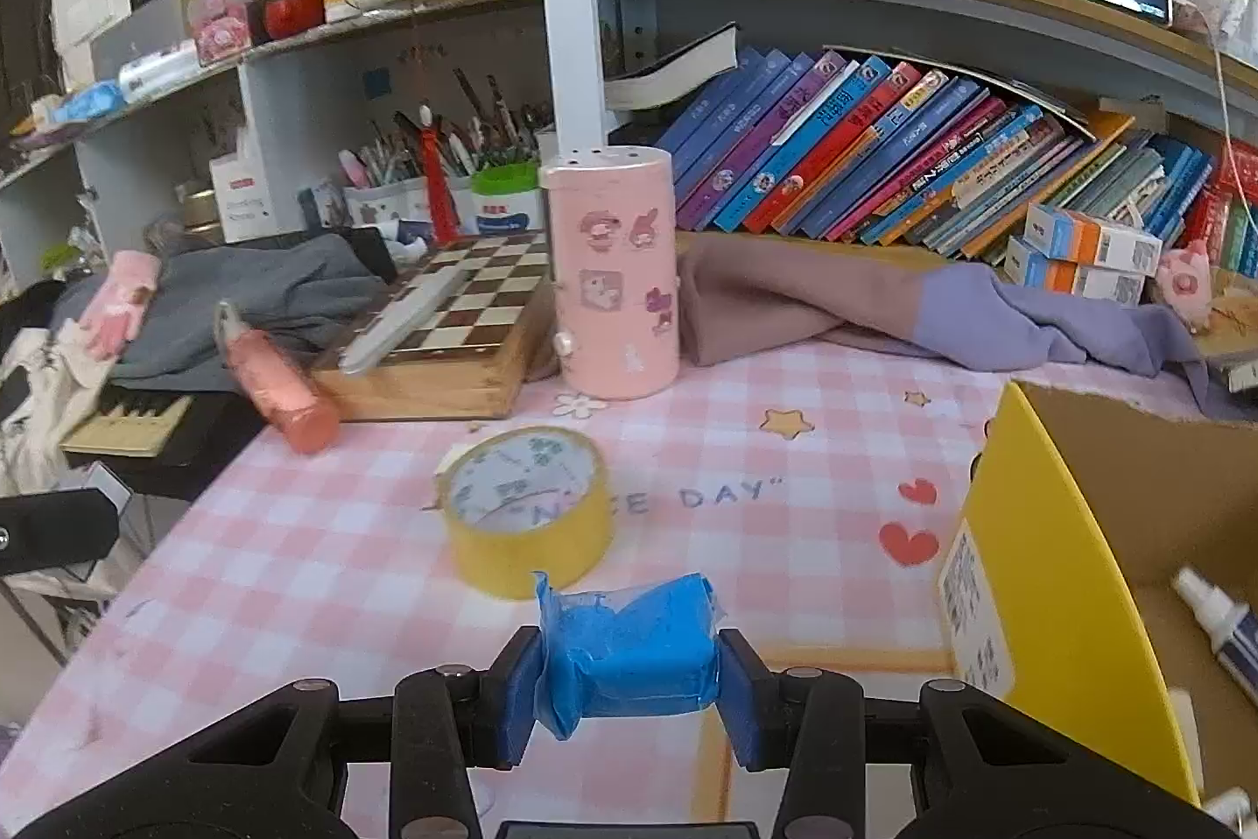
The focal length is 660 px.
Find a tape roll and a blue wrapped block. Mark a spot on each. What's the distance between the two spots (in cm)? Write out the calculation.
Tape roll: pixel (525, 510), depth ≈ 29.6 cm
Blue wrapped block: pixel (635, 650), depth ≈ 12.1 cm
Gap in the image plane ≈ 5.2 cm
Depth gap = 29.6 - 12.1 = 17.5 cm
Distance = √(gap in the image plane² + depth gap²) = √(5.2² + 17.5²) = 18.3 cm
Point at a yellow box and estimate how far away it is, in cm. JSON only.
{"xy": [1077, 632], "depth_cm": 15.6}
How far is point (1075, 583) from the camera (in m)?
0.161
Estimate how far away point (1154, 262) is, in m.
0.439
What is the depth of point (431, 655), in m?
0.279
